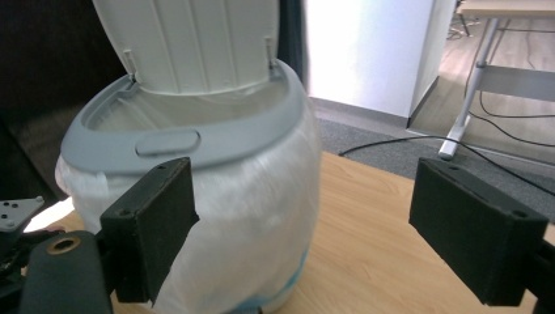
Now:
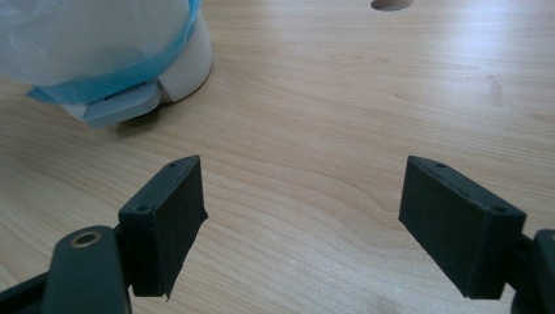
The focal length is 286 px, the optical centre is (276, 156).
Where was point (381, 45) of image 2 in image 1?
[449, 296]
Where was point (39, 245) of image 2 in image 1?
out of view
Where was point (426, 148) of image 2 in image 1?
out of view
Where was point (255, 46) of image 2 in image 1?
[333, 254]
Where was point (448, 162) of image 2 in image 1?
out of view
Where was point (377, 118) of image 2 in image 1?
out of view
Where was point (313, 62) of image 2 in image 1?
[388, 299]
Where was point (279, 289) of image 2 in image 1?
out of view
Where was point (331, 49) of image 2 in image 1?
[403, 285]
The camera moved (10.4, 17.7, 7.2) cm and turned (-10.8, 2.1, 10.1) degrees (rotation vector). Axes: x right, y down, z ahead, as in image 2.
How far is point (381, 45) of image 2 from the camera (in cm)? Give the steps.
In image 1: (449, 296)
Lens distortion: small
Corrected for the turn = (449, 296) rotated by (10.8, -2.1, -10.1) degrees = (441, 204)
Parallax in y = 204 − 45 = 159 px
Pixels from centre = 204 − 156 = 48 px
Depth = (focal length × move down − pixels from centre × move ahead) / parallax = (286 × 17.7 − 48 × 7.2) / 159 = (5062.2 − 345.6) / 159 = 4716.6 / 159 = 29.7 cm
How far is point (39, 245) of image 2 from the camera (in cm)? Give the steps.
In image 1: out of view, so can't triangulate
Estimated depth ≈ 20.0 cm
